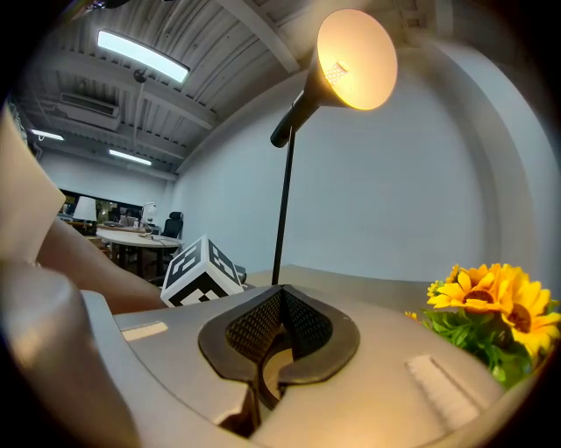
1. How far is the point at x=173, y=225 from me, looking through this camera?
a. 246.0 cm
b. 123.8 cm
a.
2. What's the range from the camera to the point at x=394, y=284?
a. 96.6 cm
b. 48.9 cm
b.
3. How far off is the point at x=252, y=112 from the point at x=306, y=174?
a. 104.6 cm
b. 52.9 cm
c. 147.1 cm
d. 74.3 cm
c.
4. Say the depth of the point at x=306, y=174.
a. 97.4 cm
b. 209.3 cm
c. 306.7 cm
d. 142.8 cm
a.
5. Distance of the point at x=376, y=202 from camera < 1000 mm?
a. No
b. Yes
b.
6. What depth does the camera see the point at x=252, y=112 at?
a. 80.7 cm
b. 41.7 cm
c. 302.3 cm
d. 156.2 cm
d.
